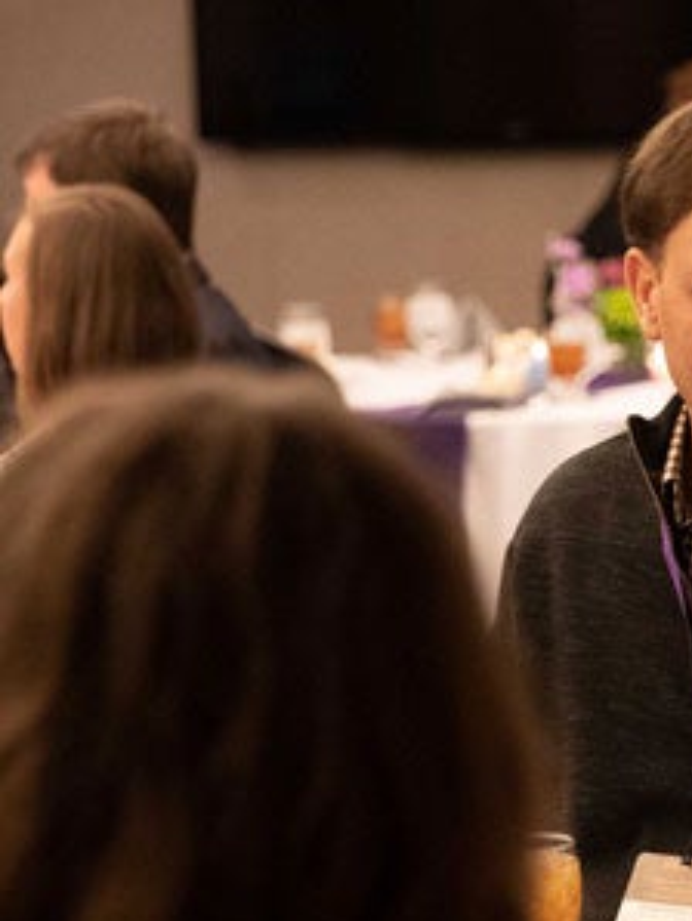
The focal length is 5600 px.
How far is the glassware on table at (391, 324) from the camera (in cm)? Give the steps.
Opposite edges: (387, 295), (393, 352)
Actual size: about 16.3 cm
Size in pixels = sqrt((393 - 387)^2 + (352 - 295)^2) = 57 px
Depth = focal length * actual size / size in pixels = 5600 * 16.3 / 57 = 1601.4 cm
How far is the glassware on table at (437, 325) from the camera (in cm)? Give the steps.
Opposite edges: (433, 285), (433, 357)
Actual size: about 19.4 cm
Size in pixels = 357 - 285 = 72 px
Depth = focal length * actual size / size in pixels = 5600 * 19.4 / 72 = 1508.9 cm
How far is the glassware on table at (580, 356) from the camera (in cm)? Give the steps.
Opposite edges: (575, 311), (575, 393)
Actual size: about 19.5 cm
Size in pixels = 393 - 311 = 82 px
Depth = focal length * actual size / size in pixels = 5600 * 19.5 / 82 = 1331.7 cm
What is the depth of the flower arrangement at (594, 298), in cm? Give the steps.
Opposite edges: (551, 242), (641, 358)
Actual size: about 38.1 cm
Size in pixels = sqrt((641 - 551)^2 + (358 - 242)^2) = 147 px
Depth = focal length * actual size / size in pixels = 5600 * 38.1 / 147 = 1451.4 cm
